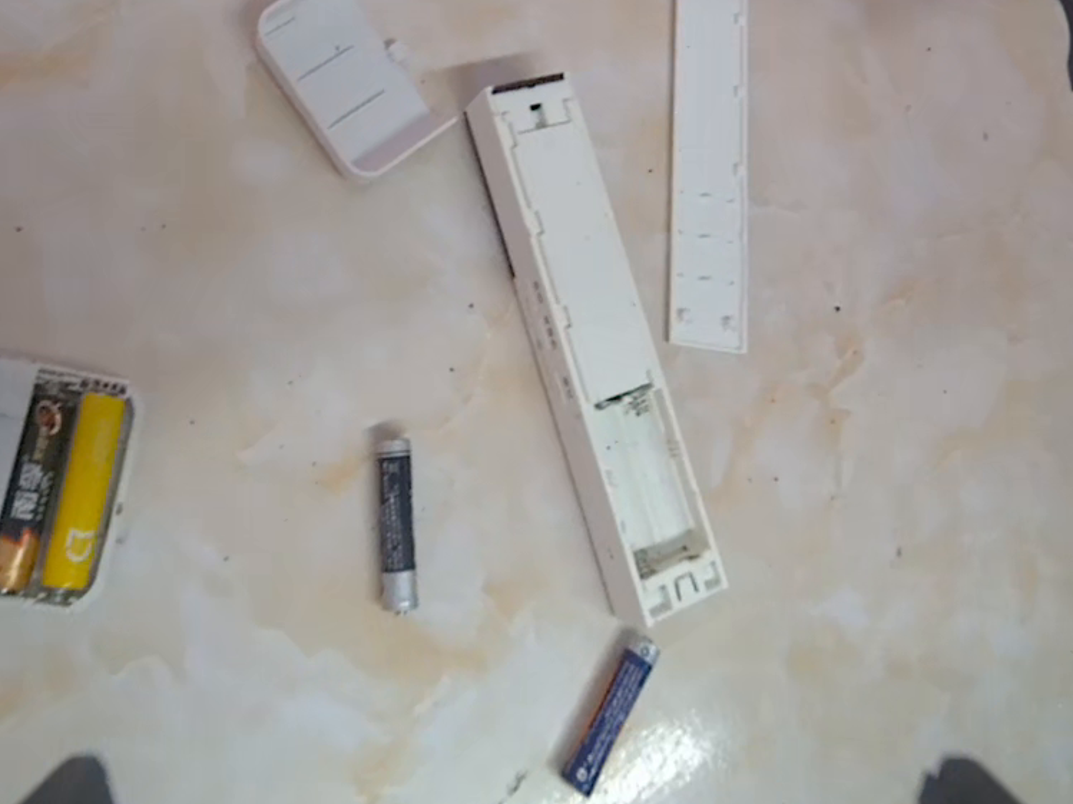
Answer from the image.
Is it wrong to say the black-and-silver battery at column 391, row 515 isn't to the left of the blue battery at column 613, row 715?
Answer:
Yes.
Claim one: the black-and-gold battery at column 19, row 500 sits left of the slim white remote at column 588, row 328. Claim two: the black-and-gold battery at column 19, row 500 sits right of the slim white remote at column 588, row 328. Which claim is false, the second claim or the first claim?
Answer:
The second claim.
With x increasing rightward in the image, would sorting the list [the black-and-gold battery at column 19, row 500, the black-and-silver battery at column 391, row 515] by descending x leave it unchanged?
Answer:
No.
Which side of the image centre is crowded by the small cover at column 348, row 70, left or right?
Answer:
Left.
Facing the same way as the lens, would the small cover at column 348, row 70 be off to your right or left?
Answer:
Left.
